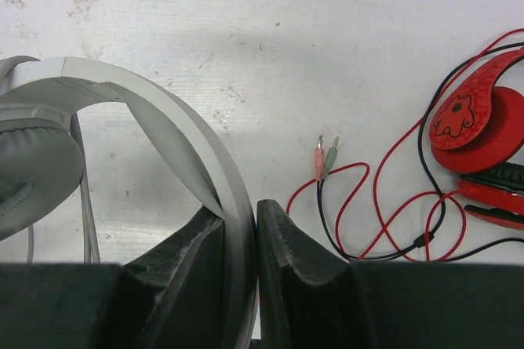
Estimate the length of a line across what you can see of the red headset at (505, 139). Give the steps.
True span ≈ 15.5 cm
Edges: (505, 52), (505, 226)
Span in the image = 226 − 52 = 174 px
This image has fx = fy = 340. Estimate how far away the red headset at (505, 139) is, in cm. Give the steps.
Depth = focal length × true span / span in the image = 340 × 15.5 / 174 = 30.3 cm
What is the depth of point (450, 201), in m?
0.360
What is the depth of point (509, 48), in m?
0.351
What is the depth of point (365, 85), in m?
0.355
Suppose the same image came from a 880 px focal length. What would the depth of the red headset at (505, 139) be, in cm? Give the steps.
Depth = focal length × true span / span in the image = 880 × 15.5 / 174 = 78.4 cm
